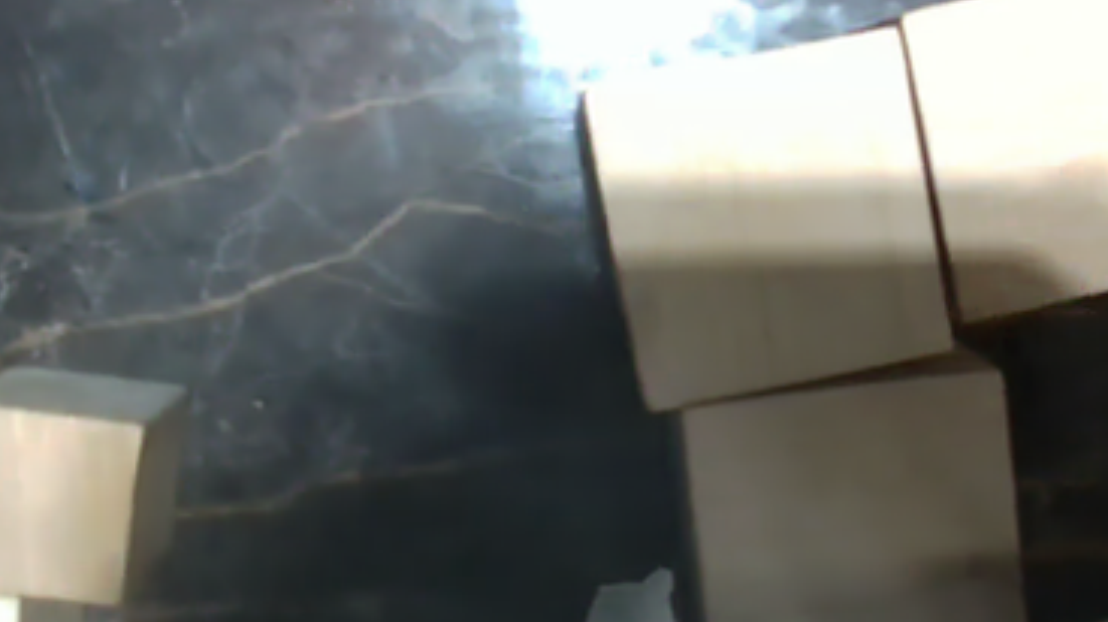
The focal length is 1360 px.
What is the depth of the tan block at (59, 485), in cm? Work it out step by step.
True size ≈ 3.7 cm
Edges: (48, 595), (71, 376)
Size in the image = √((71 - 48)² + (595 - 376)²) = 220 px
Distance = focal length · true size / size in the image = 1360 · 3.7 / 220 = 22.9 cm
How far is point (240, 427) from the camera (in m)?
0.250
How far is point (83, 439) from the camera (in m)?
0.218
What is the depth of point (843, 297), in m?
0.205
